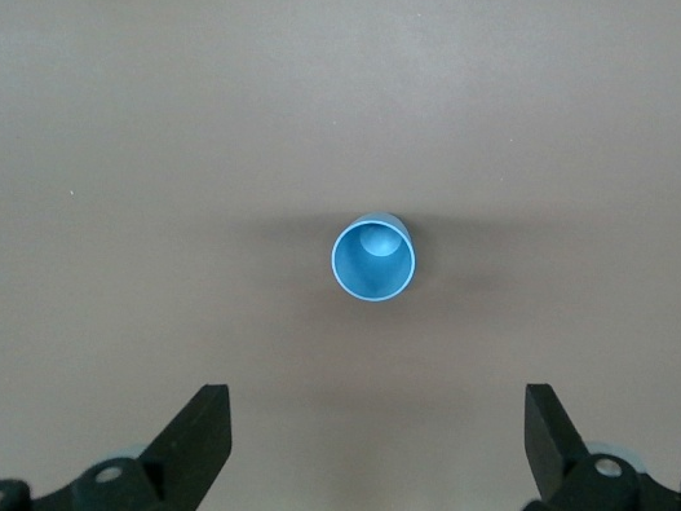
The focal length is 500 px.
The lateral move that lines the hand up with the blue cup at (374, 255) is 3 centimeters left.
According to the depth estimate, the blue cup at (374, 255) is 57 centimeters from the camera.
